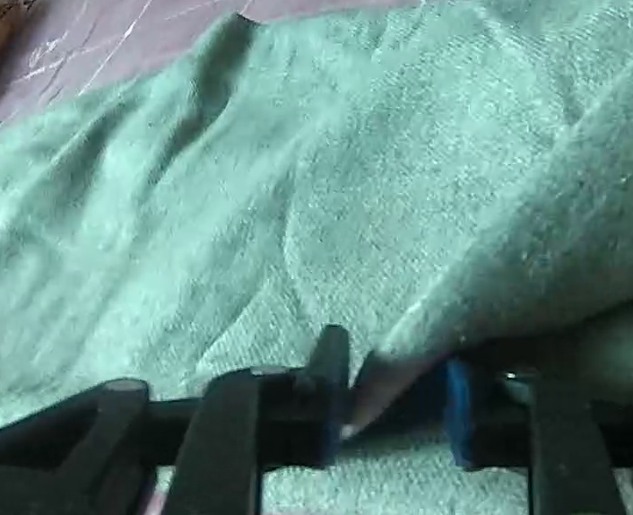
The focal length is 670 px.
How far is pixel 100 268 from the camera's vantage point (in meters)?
0.295

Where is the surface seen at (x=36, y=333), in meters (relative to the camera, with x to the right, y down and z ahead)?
(-0.114, 0.033, 0.256)

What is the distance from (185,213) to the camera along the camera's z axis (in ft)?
0.928

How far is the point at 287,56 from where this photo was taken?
0.320 metres

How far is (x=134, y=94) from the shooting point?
1.240 feet

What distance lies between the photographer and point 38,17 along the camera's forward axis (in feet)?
2.564

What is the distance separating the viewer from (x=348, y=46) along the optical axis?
29.7 cm

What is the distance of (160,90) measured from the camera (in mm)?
364

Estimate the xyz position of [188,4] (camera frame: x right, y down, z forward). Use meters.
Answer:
(-0.106, -0.197, 0.500)

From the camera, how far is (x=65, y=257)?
1.044 ft

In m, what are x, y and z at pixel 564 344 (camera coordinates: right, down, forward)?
(0.054, 0.020, 0.139)

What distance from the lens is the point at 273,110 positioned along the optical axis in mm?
297
